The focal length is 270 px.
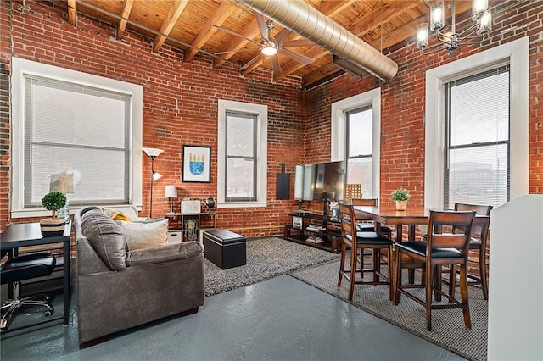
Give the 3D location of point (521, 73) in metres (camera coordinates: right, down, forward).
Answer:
(2.86, -1.23, 3.12)

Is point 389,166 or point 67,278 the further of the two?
point 389,166

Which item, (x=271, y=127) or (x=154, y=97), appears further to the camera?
(x=271, y=127)

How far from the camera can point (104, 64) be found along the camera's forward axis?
4.45 m

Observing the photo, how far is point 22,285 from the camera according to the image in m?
3.05

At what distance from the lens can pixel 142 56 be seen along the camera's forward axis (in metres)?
4.83

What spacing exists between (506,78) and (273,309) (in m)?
3.90

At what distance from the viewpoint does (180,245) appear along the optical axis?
8.36 ft

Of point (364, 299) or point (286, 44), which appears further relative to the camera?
point (286, 44)

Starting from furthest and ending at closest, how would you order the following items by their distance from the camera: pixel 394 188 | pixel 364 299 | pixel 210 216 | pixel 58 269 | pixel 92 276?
pixel 210 216
pixel 394 188
pixel 58 269
pixel 364 299
pixel 92 276

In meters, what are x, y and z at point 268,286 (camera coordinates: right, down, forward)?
(-0.04, 1.26, 3.27)

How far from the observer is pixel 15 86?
3723 millimetres

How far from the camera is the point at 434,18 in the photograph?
2641 millimetres

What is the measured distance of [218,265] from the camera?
389 centimetres

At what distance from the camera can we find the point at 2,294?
2.85 m

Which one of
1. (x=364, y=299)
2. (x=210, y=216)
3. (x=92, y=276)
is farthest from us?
(x=210, y=216)

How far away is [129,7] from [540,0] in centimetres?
499

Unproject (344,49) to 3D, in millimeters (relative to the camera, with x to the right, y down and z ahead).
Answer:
(935, -1690, 3518)

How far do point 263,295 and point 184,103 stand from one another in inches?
154

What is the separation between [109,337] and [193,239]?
3.00m

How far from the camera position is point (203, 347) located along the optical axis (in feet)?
6.75

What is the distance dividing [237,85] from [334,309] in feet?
15.5

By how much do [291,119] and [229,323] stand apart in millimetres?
4873
